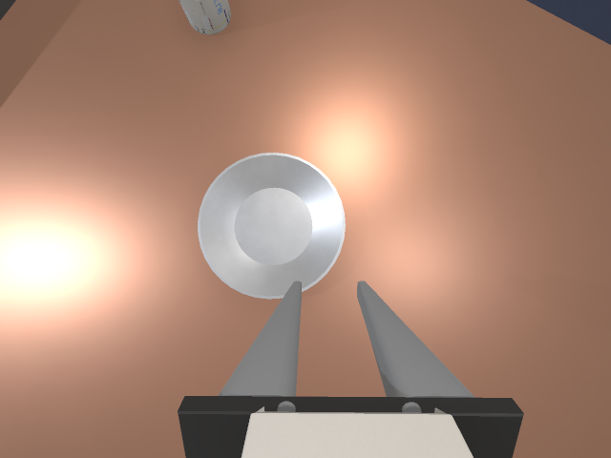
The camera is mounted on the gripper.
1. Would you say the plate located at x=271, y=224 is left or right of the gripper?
Left, no doubt.
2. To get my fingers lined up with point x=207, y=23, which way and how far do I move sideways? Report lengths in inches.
Maybe 5.2 in left.
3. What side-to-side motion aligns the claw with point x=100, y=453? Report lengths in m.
0.234 m left, approximately.
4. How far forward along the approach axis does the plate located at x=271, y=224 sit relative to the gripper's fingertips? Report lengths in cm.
17.6 cm ahead.
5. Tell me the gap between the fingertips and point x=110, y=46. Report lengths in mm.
I estimate 416 mm.
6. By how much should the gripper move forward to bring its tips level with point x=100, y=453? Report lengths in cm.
Point x=100, y=453: 7.9 cm.
